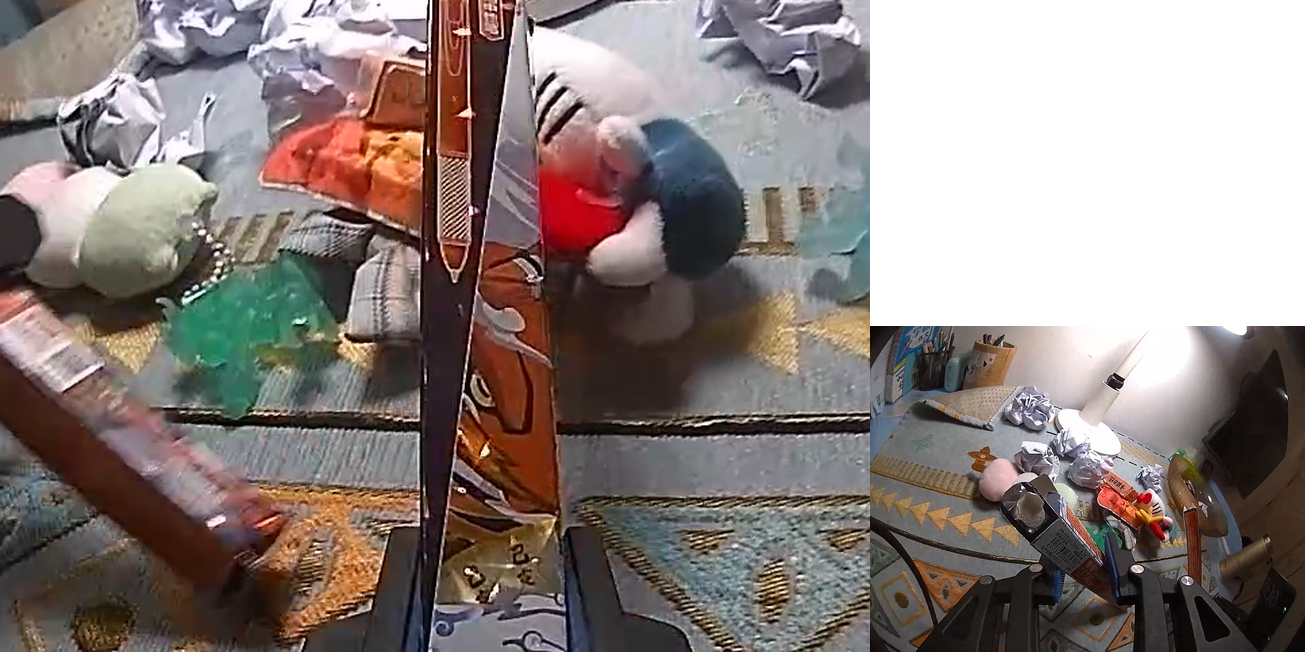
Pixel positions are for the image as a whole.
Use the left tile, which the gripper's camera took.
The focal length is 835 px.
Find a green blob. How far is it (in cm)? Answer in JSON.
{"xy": [246, 330], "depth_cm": 22.2}
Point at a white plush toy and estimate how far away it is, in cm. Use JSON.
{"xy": [638, 208], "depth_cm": 18.8}
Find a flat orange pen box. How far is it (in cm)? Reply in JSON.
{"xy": [482, 262], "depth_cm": 12.3}
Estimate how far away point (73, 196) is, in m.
0.263
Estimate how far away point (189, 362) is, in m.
0.221
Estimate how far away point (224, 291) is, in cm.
22.5
